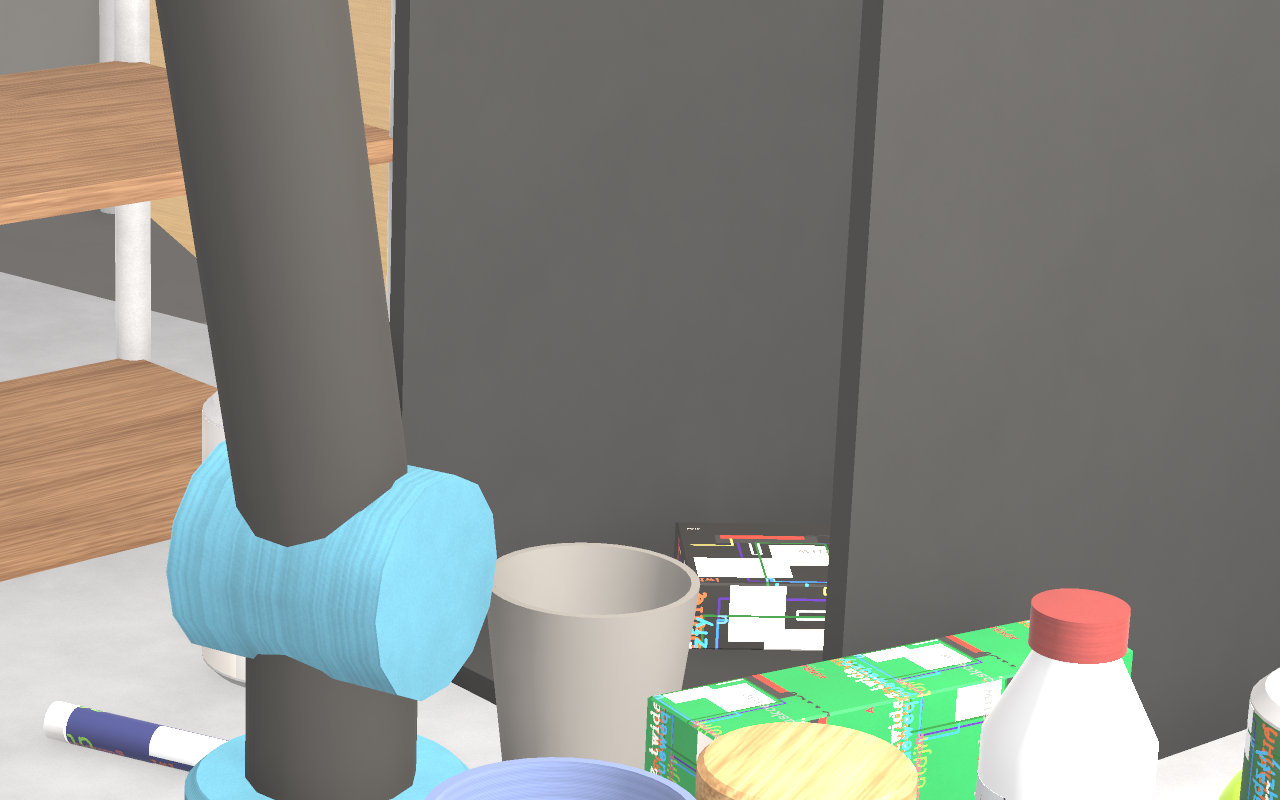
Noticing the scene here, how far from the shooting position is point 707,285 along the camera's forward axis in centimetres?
133.4

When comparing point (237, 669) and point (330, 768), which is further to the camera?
point (237, 669)

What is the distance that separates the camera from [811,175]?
1358mm

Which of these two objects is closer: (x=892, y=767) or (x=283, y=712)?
(x=892, y=767)

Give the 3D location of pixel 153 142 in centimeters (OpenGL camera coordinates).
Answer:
(-21.6, 11.4, -140.1)

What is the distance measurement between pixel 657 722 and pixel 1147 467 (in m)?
0.243

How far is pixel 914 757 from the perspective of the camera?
1027mm

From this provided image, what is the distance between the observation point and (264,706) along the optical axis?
3.425 feet

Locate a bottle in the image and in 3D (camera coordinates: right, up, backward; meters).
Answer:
(1070,710), at (0.129, -0.093, -0.947)

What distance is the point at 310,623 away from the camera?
1.015 metres

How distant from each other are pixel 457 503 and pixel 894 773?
0.625 ft

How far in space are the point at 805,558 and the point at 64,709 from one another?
0.309 metres

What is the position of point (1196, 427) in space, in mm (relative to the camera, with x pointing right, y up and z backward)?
(205, -10, -1165)

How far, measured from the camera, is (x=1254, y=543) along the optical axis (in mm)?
1207

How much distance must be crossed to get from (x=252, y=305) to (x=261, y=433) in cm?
4.7

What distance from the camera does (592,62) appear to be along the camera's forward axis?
1.262 metres

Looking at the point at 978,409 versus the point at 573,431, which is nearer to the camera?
the point at 978,409

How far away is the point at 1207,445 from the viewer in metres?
1.172
